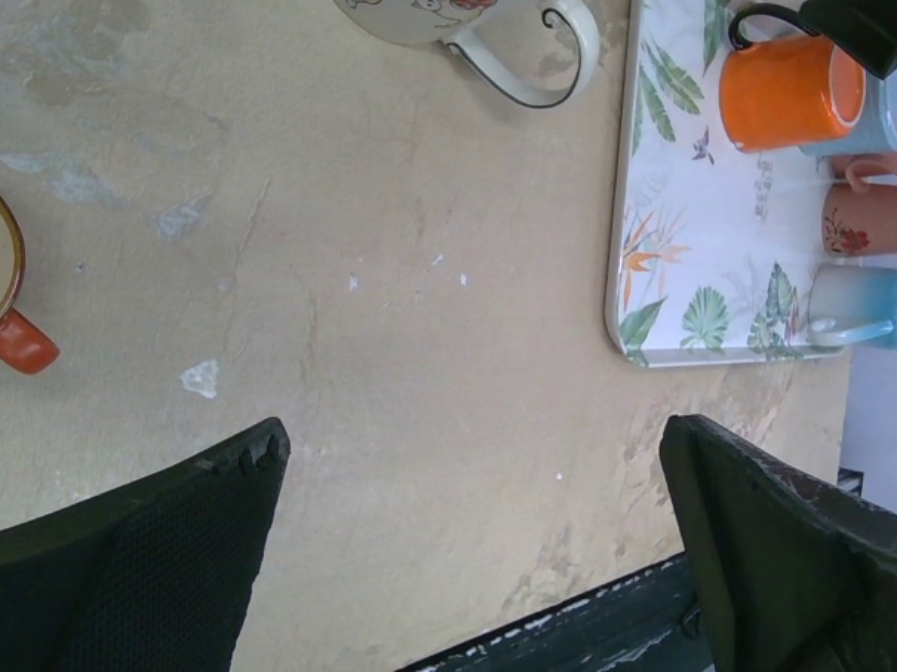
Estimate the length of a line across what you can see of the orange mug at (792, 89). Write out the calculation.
True size ≈ 10.0 cm
Edge pixels: (792, 11), (792, 146)
Size in the image = 146 − 11 = 135 px
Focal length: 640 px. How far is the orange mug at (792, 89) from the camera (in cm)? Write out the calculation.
Distance from the camera = focal length × true size ÷ size in the image = 640 × 10.0 ÷ 135 = 47.4 cm
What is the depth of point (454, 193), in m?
0.365
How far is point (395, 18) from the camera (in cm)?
29.9
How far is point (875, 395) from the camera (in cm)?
83.0
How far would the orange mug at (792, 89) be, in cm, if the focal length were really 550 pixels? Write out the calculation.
Distance from the camera = focal length × true size ÷ size in the image = 550 × 10.0 ÷ 135 = 40.7 cm
